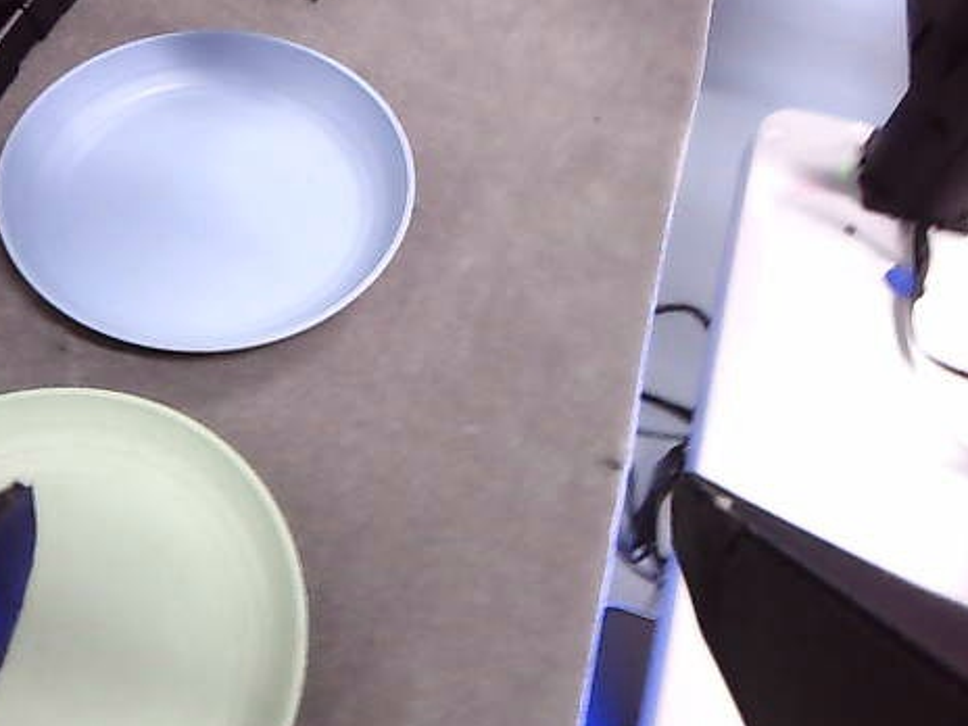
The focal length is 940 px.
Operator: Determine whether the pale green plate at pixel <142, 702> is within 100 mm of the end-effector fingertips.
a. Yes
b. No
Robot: a
